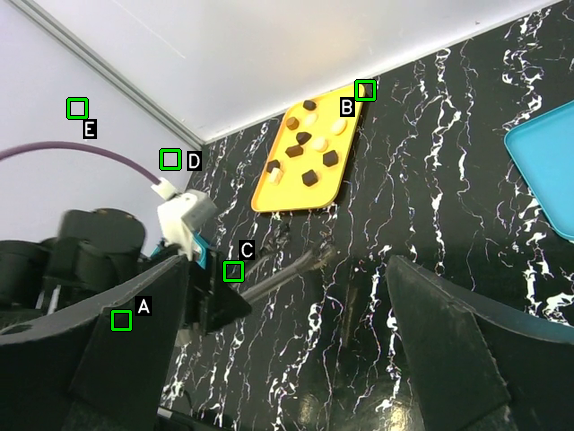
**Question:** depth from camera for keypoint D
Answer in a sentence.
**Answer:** The picture puts keypoint D at a depth of 106.3 cm.

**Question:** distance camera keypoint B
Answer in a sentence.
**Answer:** From where the picture was taken, keypoint B is about 74.5 cm away.

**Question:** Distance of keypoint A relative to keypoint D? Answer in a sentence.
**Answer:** The distance separating keypoint D and keypoint A is roughly 104.3 cm.

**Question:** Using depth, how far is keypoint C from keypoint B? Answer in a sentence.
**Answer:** Between keypoint C and keypoint B, the distance is 47.0 cm.

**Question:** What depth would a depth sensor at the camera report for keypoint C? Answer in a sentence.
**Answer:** From the lens, keypoint C is about 71.7 cm away.

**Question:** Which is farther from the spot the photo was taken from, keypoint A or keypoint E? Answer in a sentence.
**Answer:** Of the two, keypoint A and keypoint E, the farther is keypoint E.

